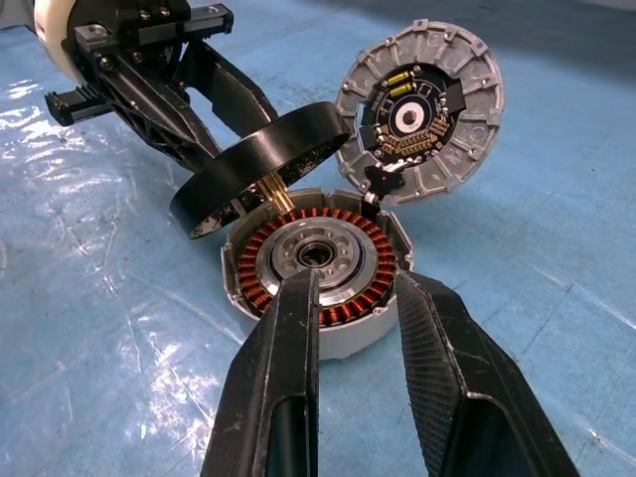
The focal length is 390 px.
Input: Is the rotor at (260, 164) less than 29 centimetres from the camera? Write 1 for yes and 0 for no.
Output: 1
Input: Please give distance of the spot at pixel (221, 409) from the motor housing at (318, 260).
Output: 13.4 centimetres
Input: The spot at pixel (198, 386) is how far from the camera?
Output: 18.0 centimetres
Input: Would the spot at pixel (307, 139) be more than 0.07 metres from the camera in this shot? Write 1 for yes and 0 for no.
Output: 1
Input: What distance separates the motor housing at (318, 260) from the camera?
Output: 19.4 centimetres
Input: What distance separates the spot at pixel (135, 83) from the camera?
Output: 16.0 centimetres
